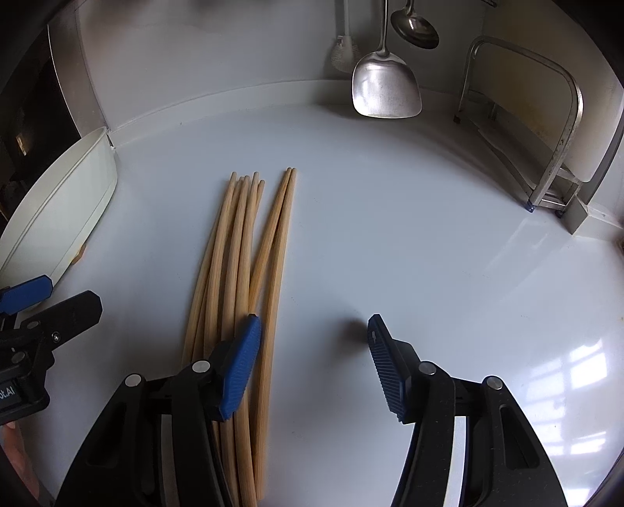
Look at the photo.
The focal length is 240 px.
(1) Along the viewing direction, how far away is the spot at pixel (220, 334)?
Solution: 0.124 m
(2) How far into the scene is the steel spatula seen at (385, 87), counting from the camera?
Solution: 0.229 m
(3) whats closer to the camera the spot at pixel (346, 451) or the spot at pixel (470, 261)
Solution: the spot at pixel (346, 451)
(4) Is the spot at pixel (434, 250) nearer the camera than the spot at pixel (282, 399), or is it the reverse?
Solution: the spot at pixel (282, 399)
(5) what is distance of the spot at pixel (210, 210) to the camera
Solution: 0.184 m
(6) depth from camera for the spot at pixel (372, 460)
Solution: 0.087 m
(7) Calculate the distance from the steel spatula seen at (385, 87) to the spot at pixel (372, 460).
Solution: 0.351 m
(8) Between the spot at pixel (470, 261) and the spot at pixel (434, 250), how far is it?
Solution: 0.031 m
